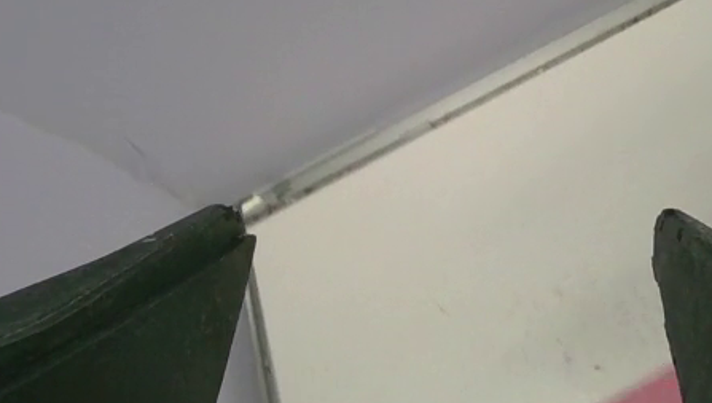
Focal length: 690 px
1. Point [365, 231] nearer to the lens than point [604, 155]? Answer yes or no.
No
2. What's the distance from my viewpoint to point [461, 397]? A rough figure will do.
The depth is 65 cm.
3. Which is nearest the camera out of point [58, 72] and point [333, 86]?
Should be point [58, 72].
4. Compute the depth of point [279, 269] in camera coordinates. A rough figure will do.
About 80 cm.
